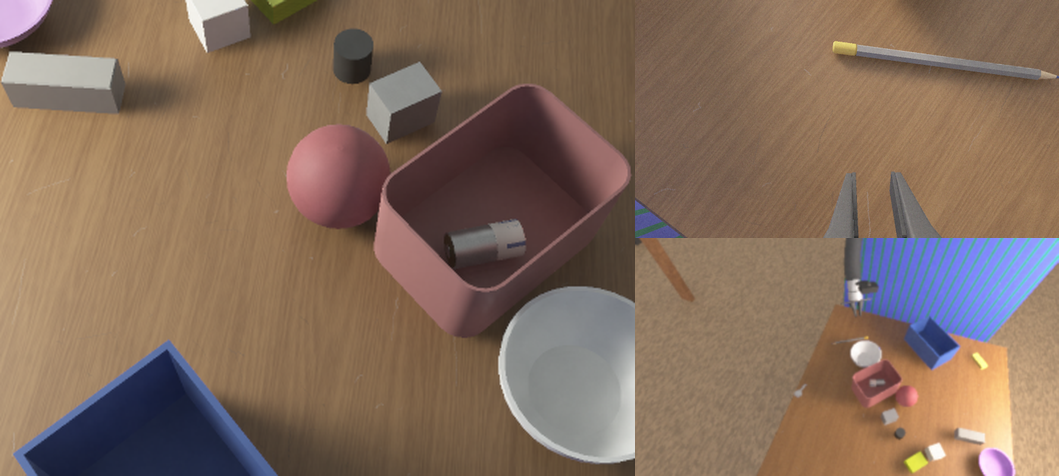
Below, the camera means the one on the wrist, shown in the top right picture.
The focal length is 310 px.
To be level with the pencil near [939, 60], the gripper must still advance 0.08 m.
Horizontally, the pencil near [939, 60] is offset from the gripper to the right.
